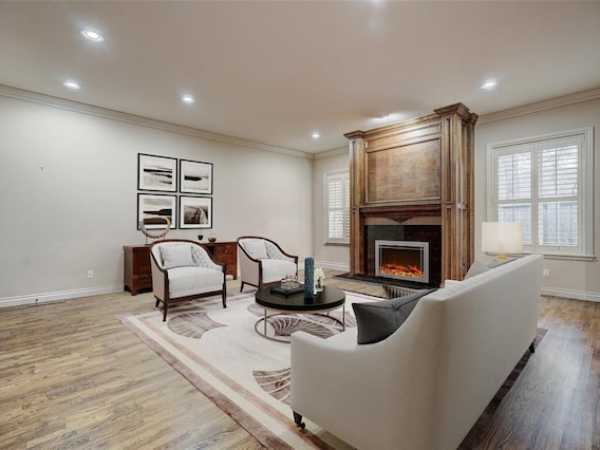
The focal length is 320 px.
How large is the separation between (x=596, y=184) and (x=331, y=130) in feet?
13.6

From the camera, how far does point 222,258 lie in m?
6.02

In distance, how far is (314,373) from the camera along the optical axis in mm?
1624

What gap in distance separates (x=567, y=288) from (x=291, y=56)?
507 cm

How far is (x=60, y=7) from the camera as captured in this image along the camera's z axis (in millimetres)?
2693

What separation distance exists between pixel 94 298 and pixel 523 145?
23.0 ft

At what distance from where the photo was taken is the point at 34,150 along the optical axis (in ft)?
14.5

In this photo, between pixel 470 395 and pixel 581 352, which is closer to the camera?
pixel 470 395

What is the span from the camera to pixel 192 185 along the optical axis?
19.8 ft

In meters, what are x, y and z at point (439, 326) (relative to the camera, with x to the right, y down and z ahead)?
(0.52, 0.38, 1.17)

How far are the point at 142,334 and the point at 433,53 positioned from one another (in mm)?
4250

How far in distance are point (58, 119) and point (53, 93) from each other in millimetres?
373

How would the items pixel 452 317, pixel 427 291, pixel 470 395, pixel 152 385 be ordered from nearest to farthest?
pixel 452 317 → pixel 470 395 → pixel 427 291 → pixel 152 385

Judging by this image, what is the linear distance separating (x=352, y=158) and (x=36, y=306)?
18.4 feet

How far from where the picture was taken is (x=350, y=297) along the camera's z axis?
476cm

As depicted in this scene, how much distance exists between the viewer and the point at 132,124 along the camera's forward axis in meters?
5.31

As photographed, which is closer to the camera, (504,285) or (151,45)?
(504,285)

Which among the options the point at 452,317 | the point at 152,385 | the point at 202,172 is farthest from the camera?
the point at 202,172

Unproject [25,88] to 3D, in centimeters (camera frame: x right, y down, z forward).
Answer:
(-366, -183, 423)

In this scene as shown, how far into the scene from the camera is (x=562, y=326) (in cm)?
351

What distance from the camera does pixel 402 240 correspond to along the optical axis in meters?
5.92

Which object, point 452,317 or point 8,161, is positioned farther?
point 8,161

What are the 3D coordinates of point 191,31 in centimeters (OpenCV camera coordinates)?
(-103, -184, 301)
